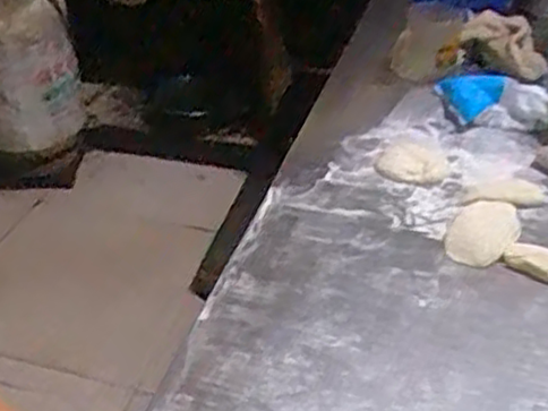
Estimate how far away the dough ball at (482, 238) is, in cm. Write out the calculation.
Opposite edges: (443, 235), (520, 234)
True size ≈ 8.6 cm
Apparent size = √((520 - 443)² + (235 - 234)²) = 77 px
Focal length ≈ 800 px
Depth = focal length × true size / apparent size = 800 × 8.6 / 77 = 89.4 cm
